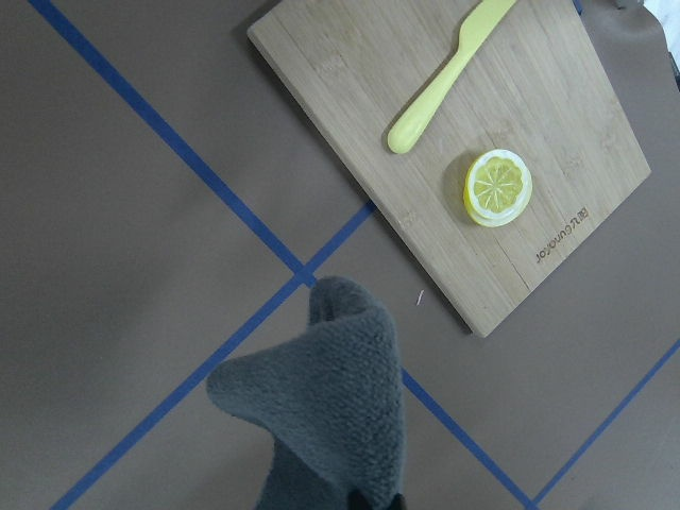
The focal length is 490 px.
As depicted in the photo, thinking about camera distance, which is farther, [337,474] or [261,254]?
[261,254]

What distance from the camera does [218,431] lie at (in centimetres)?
40.3

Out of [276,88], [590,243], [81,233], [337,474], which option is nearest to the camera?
[337,474]

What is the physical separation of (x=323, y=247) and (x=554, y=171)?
0.729ft

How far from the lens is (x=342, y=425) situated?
0.126m

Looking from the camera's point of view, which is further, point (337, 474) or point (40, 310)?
point (40, 310)

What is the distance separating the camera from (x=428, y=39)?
378 mm

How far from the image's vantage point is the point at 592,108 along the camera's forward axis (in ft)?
1.463

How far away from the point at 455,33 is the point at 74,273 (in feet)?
1.091

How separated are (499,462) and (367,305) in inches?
17.06

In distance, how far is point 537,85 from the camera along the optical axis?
0.421m

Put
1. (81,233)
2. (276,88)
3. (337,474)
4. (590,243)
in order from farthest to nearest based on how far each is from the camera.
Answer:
(590,243) > (276,88) > (81,233) > (337,474)

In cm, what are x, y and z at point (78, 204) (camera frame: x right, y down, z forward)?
(-17.7, -3.6, 33.3)

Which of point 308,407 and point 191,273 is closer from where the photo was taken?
point 308,407

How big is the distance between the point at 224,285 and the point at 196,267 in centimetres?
2.6

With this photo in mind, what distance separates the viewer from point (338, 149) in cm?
37.6

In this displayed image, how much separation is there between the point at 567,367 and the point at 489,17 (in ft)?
1.167

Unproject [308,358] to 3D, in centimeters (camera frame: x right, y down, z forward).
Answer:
(-0.9, 2.8, 13.7)

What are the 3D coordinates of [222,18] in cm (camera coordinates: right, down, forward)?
(-8.1, -16.5, 34.0)

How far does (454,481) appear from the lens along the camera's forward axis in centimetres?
50.2

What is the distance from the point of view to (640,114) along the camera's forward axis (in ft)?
1.589

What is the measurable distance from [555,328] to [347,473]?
44.0 centimetres

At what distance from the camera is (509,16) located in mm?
398
